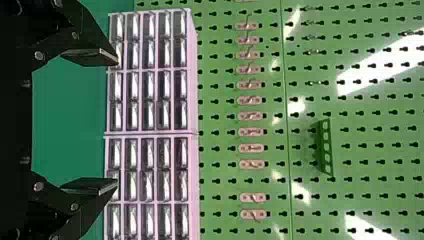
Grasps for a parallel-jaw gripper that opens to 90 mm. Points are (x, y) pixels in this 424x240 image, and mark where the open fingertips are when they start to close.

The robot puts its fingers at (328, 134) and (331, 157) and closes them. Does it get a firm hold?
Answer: No

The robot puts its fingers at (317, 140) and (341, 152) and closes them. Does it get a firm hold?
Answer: Yes

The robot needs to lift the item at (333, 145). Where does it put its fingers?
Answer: [[316, 135], [340, 134]]

